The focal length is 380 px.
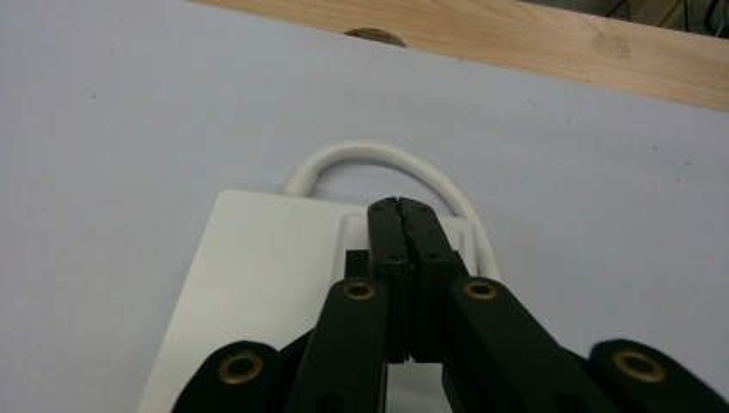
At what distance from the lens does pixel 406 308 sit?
7.7 cm

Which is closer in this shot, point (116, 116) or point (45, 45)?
point (116, 116)

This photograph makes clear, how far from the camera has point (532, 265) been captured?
0.460 ft

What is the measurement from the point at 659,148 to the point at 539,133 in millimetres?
55

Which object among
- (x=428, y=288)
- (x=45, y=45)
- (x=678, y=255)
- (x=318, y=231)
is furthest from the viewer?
(x=45, y=45)

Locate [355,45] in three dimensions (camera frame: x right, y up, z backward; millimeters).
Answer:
(-5, 86, -199)

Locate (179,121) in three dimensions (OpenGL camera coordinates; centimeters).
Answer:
(-8.4, 3.9, -17.0)

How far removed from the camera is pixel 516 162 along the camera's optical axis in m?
0.16

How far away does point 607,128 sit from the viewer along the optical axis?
0.18 metres

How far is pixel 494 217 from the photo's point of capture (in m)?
0.15

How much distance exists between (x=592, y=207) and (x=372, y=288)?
0.409 feet

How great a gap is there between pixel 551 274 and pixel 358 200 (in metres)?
0.08

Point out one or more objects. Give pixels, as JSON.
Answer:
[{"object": "white cord", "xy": [377, 152]}]

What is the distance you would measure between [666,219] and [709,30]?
1.54 metres

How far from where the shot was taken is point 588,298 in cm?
13.5

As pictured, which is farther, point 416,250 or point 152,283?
point 152,283

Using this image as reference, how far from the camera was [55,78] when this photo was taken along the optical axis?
0.18 meters

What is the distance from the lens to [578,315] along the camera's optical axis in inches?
5.18
